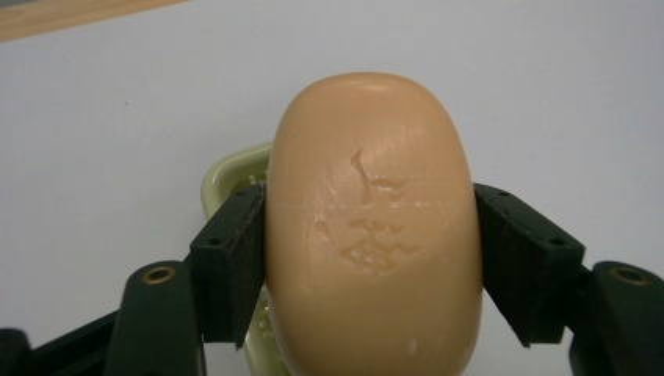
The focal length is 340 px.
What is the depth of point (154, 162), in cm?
19.8
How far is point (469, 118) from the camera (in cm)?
22.2
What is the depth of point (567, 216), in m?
0.192
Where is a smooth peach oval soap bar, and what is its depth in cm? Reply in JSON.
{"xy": [375, 260], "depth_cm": 7.3}
